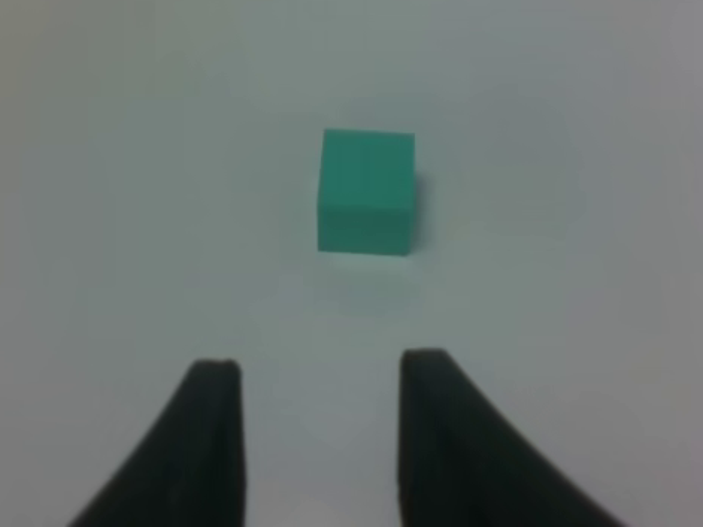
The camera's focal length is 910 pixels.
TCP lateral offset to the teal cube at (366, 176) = 0.041 meters right
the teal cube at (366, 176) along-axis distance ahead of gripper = 0.252 meters
